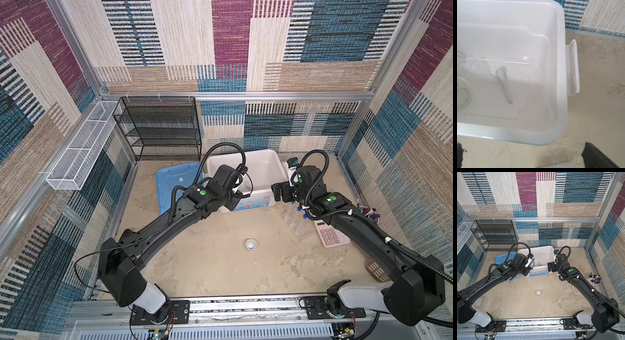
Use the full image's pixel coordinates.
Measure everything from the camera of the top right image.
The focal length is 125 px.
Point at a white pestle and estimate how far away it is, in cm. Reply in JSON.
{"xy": [504, 83], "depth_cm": 35.7}
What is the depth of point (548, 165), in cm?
27.1
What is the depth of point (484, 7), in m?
0.252
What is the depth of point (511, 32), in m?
0.294
